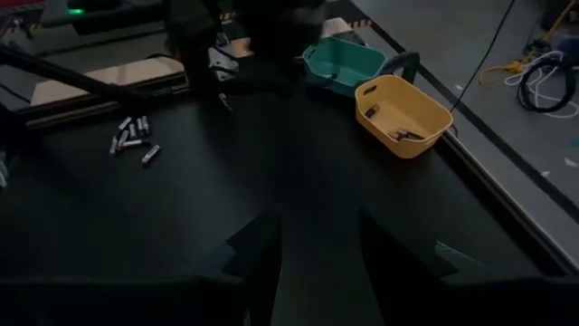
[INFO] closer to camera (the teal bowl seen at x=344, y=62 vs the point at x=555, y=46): The teal bowl seen at x=344, y=62
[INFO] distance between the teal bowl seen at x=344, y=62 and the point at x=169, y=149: 40.0 centimeters
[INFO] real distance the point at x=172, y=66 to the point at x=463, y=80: 197.4 centimeters
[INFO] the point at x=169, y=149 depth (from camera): 52.7 centimeters
